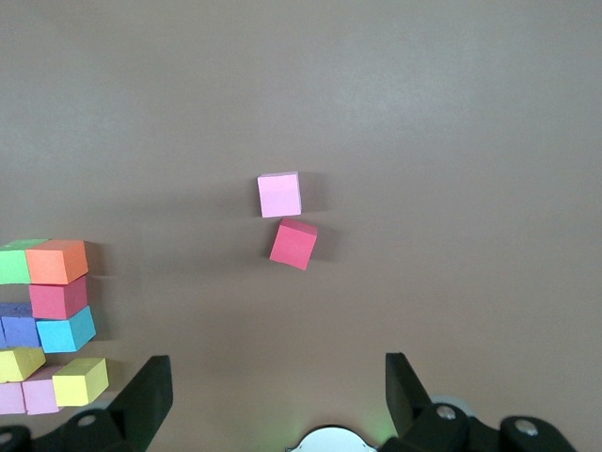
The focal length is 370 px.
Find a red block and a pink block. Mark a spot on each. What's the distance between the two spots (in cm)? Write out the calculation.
Red block: pixel (293, 243), depth ≈ 56.9 cm
Pink block: pixel (279, 195), depth ≈ 54.5 cm
Offset in the image plane ≈ 7.5 cm
Depth offset = 56.9 − 54.5 = 2.4 cm
Straight-line distance = √(offset in the image plane² + depth offset²) = √(7.5² + 2.4²) = 7.9 cm
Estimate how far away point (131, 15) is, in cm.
55.2
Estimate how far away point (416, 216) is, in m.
0.61
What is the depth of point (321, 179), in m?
0.60
